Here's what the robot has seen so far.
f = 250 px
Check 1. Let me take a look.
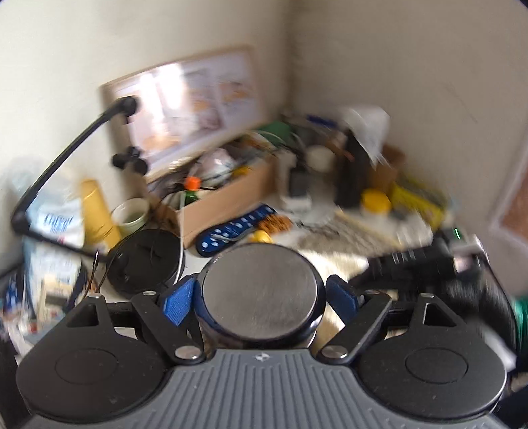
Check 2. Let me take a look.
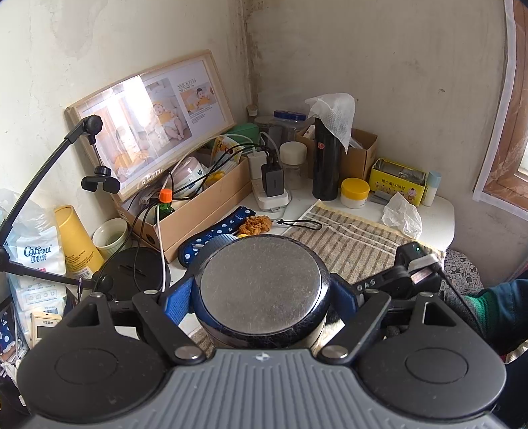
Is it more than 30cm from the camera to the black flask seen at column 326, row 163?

yes

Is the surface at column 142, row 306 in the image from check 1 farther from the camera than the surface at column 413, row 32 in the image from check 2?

no

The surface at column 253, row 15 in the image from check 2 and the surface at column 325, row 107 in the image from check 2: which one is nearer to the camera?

the surface at column 325, row 107 in the image from check 2

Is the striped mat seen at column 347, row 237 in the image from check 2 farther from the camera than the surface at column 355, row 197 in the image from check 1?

no

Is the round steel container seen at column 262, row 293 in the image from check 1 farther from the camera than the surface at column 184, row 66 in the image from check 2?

no

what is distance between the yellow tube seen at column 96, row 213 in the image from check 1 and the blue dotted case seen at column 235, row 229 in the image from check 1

28.0cm

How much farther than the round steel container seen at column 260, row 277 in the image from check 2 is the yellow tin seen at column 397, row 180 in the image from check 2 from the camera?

41.1cm

